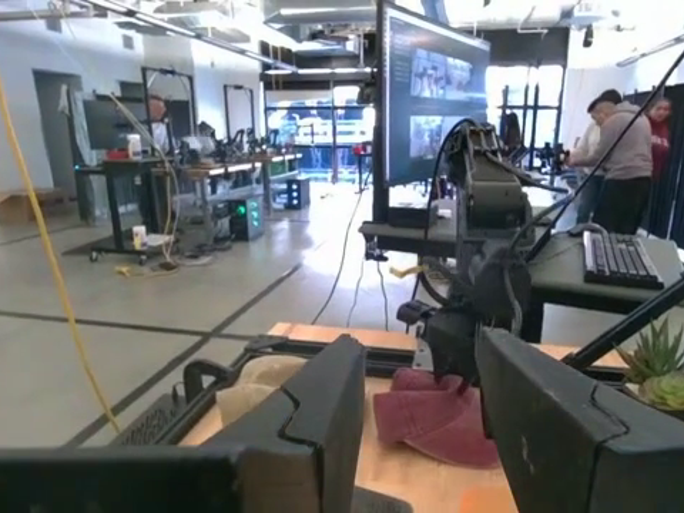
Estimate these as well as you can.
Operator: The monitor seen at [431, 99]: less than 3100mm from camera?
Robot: yes
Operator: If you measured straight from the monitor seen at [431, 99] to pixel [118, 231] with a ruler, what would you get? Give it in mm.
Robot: roughly 4276mm
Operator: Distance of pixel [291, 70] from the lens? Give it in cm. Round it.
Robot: roughly 594cm
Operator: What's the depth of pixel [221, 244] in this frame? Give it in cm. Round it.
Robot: roughly 518cm
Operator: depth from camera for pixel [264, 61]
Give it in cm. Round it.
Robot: roughly 606cm
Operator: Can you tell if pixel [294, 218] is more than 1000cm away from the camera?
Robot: no
